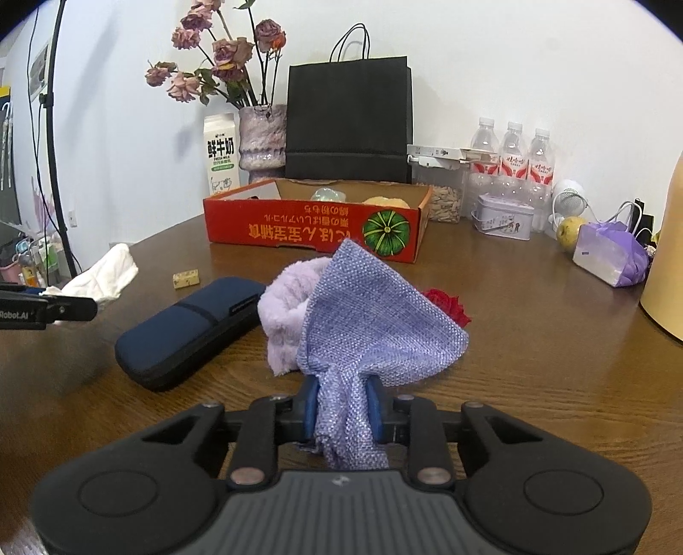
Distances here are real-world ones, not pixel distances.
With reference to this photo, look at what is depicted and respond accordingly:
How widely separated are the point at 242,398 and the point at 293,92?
60.8 centimetres

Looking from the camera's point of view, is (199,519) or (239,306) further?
(239,306)

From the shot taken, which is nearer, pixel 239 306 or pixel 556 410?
pixel 556 410

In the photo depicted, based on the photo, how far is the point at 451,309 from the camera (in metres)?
0.228

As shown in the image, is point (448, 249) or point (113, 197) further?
point (113, 197)

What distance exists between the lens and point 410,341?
167 millimetres

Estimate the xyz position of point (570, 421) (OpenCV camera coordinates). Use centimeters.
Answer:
(15.3, 7.6, 16.2)

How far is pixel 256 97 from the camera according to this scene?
1.982 feet

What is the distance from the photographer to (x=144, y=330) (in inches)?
8.28

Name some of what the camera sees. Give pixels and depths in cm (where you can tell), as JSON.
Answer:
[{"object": "small tan block", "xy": [186, 278], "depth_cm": 33.1}, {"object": "navy zip case", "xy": [187, 328], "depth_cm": 21.1}, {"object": "fluffy lilac roll", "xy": [286, 316], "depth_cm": 18.7}, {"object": "purple woven cloth", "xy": [376, 320], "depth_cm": 16.2}, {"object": "red rose", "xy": [448, 303]}]

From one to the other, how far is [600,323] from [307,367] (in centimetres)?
32.6

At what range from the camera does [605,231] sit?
349 millimetres

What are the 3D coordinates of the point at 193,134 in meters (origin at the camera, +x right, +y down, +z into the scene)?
(-0.440, -0.512, 0.758)

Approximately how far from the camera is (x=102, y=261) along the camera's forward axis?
22.1 cm

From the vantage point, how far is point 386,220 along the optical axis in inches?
14.46

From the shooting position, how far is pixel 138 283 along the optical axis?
0.351 metres

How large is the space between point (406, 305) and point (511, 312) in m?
0.184

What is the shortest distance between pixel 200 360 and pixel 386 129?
1.667 feet
